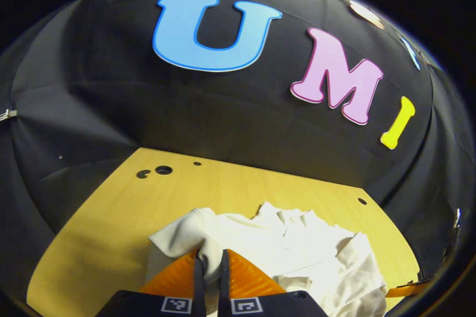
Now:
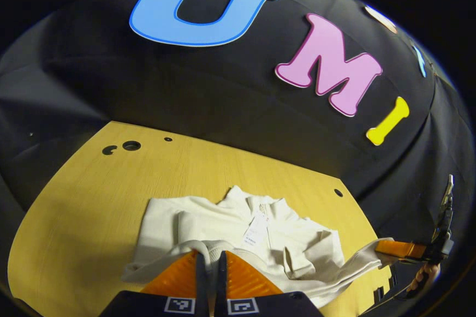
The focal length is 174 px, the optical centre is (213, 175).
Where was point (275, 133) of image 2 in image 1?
[298, 150]
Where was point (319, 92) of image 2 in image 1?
[332, 105]
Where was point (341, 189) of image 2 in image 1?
[364, 198]
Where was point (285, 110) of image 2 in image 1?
[304, 127]
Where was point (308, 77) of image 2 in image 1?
[320, 92]
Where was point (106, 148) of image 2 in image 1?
[139, 172]
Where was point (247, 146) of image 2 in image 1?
[272, 165]
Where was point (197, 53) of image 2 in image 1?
[219, 79]
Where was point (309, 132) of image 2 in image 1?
[328, 145]
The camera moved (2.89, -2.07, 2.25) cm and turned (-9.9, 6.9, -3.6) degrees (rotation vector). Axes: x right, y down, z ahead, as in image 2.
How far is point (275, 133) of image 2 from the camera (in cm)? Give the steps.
Same point in image 1: (298, 150)
Lens distortion: too large to triangulate
Estimated depth ≈ 54.1 cm
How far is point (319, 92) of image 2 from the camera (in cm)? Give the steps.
Same point in image 1: (332, 105)
Lens distortion: too large to triangulate
Estimated depth ≈ 38.1 cm
